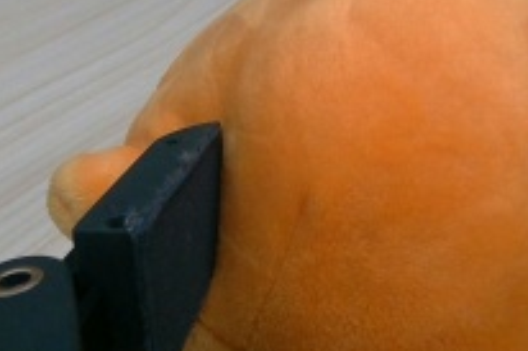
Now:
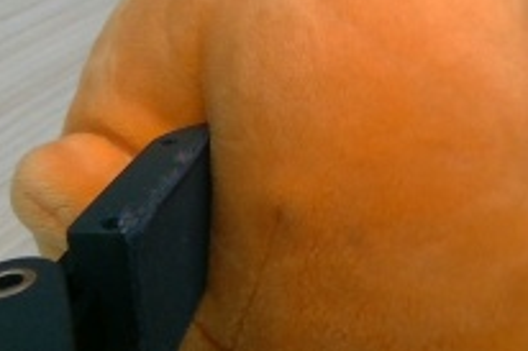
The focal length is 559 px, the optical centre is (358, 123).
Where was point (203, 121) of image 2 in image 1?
moved
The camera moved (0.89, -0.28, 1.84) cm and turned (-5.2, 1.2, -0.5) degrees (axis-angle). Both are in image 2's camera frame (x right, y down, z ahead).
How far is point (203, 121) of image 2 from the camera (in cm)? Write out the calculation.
Same point in image 1: it moved, so can't triangulate
Depth by eye ~ 9.1 cm
